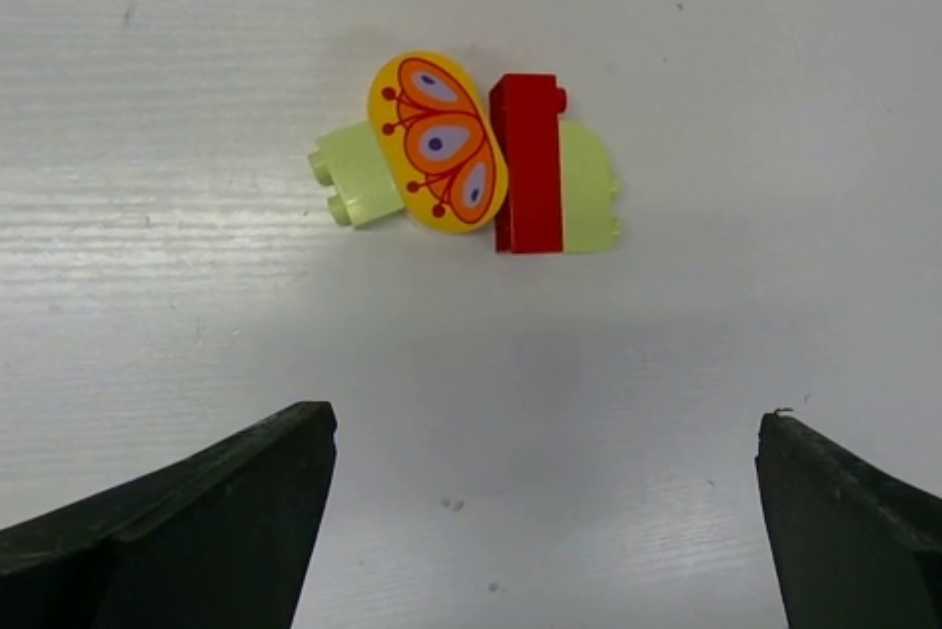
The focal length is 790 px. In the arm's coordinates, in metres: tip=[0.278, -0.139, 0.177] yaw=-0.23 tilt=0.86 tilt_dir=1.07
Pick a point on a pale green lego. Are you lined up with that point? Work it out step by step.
Pale green lego: pixel (348, 162)
Going straight down, the gripper lands at: (432, 355)
Error right in the picture: about -0.032 m
Error up in the picture: about 0.068 m
Picture right, in the arm's axes = (cos(yaw), sin(yaw)) = (cos(-0.23), sin(-0.23)) = (0.974, -0.228)
Picture up, in the arm's axes = (-sin(yaw), cos(yaw)) = (0.228, 0.974)
Move = error right * picture right + error up * picture up = -0.032 * (0.974, -0.228) + 0.068 * (0.228, 0.974) = (-0.016, 0.074) m
Goal = tip + move = (0.278, -0.139) + (-0.016, 0.074) = (0.262, -0.065) m
Distance to move = sqrt((-0.016)^2 + 0.074^2) = 0.076 m
Lined up (within 0.02 m)? 0.076 >= 0.02, so no
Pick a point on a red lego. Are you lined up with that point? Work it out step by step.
Red lego: pixel (525, 102)
Going straight down, the gripper lands at: (432, 355)
Error right in the picture: about 0.029 m
Error up in the picture: about 0.092 m
Picture right, in the arm's axes = (cos(yaw), sin(yaw)) = (cos(-0.23), sin(-0.23)) = (0.974, -0.228)
Picture up, in the arm's axes = (-sin(yaw), cos(yaw)) = (0.228, 0.974)
Move = error right * picture right + error up * picture up = 0.029 * (0.974, -0.228) + 0.092 * (0.228, 0.974) = (0.049, 0.083) m
Goal = tip + move = (0.278, -0.139) + (0.049, 0.083) = (0.327, -0.056) m
Distance to move = sqrt(0.049^2 + 0.083^2) = 0.096 m
Lined up (within 0.02 m)? 0.096 >= 0.02, so no
